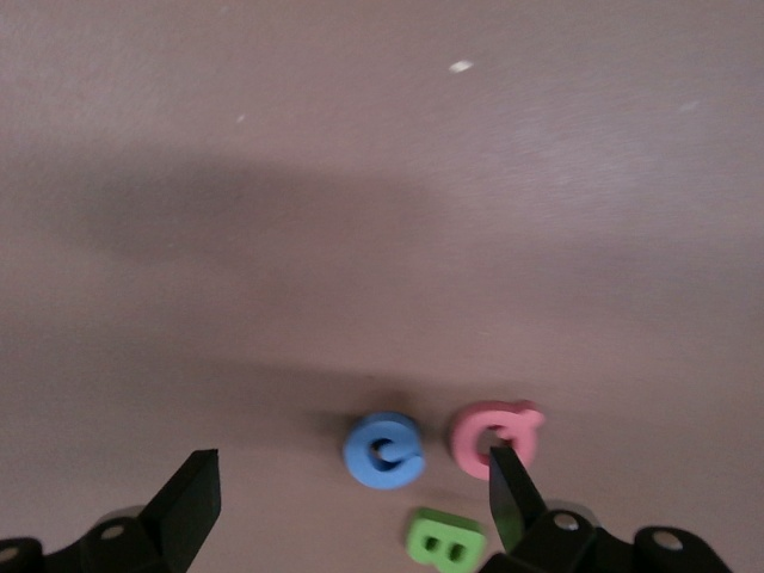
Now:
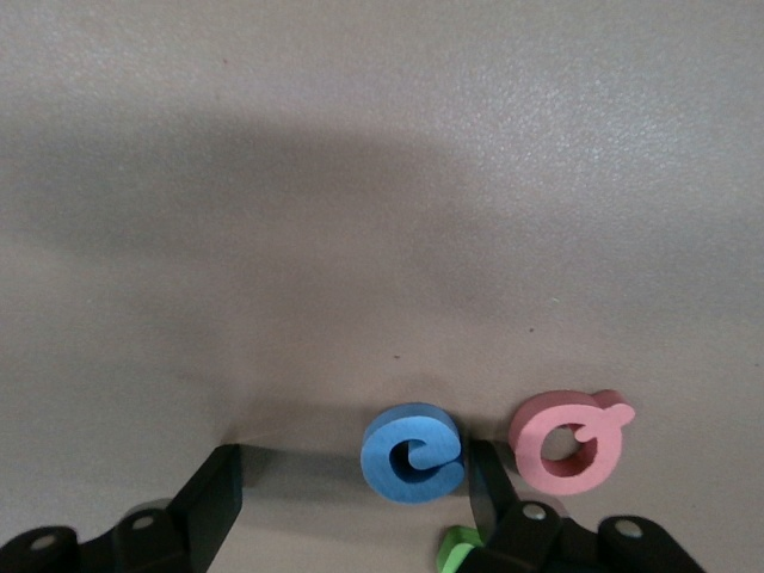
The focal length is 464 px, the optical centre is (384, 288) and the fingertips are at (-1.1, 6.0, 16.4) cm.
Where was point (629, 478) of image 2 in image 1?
[542, 467]
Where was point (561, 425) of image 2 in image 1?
[489, 427]
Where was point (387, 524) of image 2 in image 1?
[360, 501]
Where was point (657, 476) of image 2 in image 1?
[567, 466]
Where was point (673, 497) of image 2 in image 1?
[581, 481]
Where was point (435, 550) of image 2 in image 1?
[403, 526]
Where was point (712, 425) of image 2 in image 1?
[604, 425]
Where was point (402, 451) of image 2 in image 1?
[375, 447]
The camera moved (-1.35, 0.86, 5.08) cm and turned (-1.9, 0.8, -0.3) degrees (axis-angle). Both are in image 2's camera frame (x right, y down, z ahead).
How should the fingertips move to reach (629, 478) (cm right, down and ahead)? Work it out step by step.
Match in image 1: (542, 467)
Lens distortion: small
With the camera's turn undone = (542, 467) rotated by (1.9, -0.8, 0.3) degrees = (532, 450)
Shift in x = 532 - 629 = -97 px
Pixels from centre = 532 - 384 = 148 px
Depth = (focal length × move right - pixels from centre × move ahead) / shift = (464 × (-1.35) - 148 × 5.08) / (-97) = (-626.4 - 751.84) / (-97) = -1378.24 / (-97) = 14.2 cm
Right of the camera = (x - centre x) × depth / focal length = (629 - 384) × 14.2 / 464 = 7.5 cm
Down from the camera = (y - centre y) × depth / focal length = (478 - 288) × 14.2 / 464 = 5.8 cm
Offset = (right, down, depth) - fingertips = (7.5, 5.8, 14.2) - (-1.1, 6.0, 16.4) = (8.6, -0.2, -2.2) cm
Between the fingers? no
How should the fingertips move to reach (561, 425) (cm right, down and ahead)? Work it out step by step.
Match in image 1: (489, 427)
Lens distortion: small
With the camera's turn undone = (489, 427) rotated by (1.9, -0.8, 0.3) degrees = (481, 411)
Shift in x = 481 - 561 = -80 px
Pixels from centre = 481 - 384 = 97 px
Depth = (focal length × move right - pixels from centre × move ahead) / shift = (464 × (-1.35) - 97 × 5.08) / (-80) = (-626.4 - 492.76) / (-80) = -1119.16 / (-80) = 14.0 cm
Right of the camera = (x - centre x) × depth / focal length = (561 - 384) × 14.0 / 464 = 5.3 cm
Down from the camera = (y - centre y) × depth / focal length = (425 - 288) × 14.0 / 464 = 4.1 cm
Offset = (right, down, depth) - fingertips = (5.3, 4.1, 14.0) - (-1.1, 6.0, 16.4) = (6.4, -1.9, -2.4) cm
Between the fingers? no
